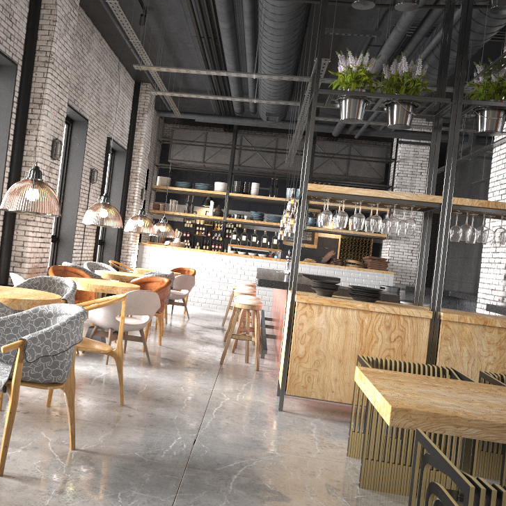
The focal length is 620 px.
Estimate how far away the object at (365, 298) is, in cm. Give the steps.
Edges: (352, 298), (380, 299)
Actual size ≈ 25.0 cm
Size in the image = √((380 − 352)² + (299 − 298)²) = 28 px
Distance from the camera = focal length × actual size / size in the image = 620 × 25.0 / 28 = 553.6 cm
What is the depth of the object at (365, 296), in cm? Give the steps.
Edges: (349, 296), (380, 297)
Actual size ≈ 28.4 cm
Size in the image = √((380 − 349)² + (297 − 296)²) = 31 px
Distance from the camera = focal length × actual size / size in the image = 620 × 28.4 / 31 = 568.0 cm
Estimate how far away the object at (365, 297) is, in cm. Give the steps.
Edges: (349, 296), (380, 297)
Actual size ≈ 28.4 cm
Size in the image = √((380 − 349)² + (297 − 296)²) = 31 px
Distance from the camera = focal length × actual size / size in the image = 620 × 28.4 / 31 = 568.0 cm
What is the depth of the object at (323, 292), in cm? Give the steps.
Edges: (312, 288), (338, 288)
Actual size ≈ 23.9 cm
Size in the image = 338 − 312 = 26 px
Distance from the camera = focal length × actual size / size in the image = 620 × 23.9 / 26 = 569.9 cm
